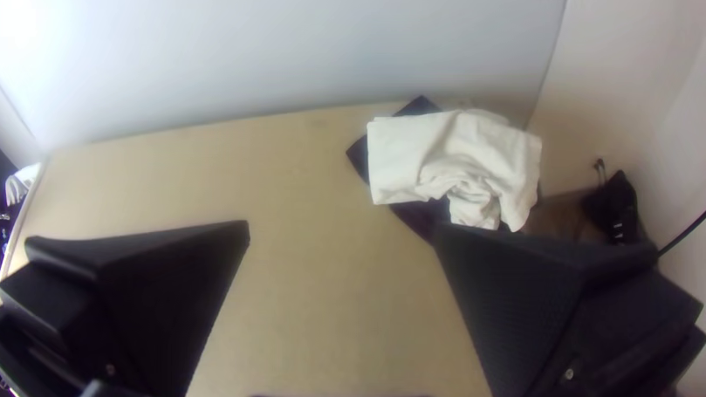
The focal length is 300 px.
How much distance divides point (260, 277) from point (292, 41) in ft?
1.51

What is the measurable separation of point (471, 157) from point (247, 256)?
34.0 cm

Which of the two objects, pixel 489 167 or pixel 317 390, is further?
pixel 489 167

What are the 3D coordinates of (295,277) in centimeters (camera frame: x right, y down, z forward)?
(-7.7, 11.0, 39.5)

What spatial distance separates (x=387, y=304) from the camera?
14.49 inches

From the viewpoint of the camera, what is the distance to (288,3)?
0.48m

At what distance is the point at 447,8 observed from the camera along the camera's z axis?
0.50 metres

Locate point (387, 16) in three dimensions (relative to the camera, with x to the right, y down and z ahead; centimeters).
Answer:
(7.1, -36.0, 51.6)

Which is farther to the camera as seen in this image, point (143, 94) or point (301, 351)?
point (143, 94)

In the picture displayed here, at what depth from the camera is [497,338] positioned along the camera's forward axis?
7.1cm

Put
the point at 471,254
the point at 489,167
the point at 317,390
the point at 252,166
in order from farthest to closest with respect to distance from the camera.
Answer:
the point at 252,166 → the point at 489,167 → the point at 317,390 → the point at 471,254

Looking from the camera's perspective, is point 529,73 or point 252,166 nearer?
point 252,166

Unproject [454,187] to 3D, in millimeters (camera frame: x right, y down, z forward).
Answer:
(129, -12, 369)

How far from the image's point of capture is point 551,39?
21.73 inches

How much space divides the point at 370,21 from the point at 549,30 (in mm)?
455

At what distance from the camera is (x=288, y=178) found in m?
0.48

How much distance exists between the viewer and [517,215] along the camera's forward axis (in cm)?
32.8

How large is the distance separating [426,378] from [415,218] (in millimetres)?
222

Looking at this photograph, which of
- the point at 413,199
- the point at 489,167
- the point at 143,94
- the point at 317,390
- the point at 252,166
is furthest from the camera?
the point at 143,94

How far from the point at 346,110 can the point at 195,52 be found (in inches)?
14.52

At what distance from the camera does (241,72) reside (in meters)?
0.60

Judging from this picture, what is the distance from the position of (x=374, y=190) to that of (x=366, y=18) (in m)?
0.35

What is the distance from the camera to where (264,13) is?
1.606 feet
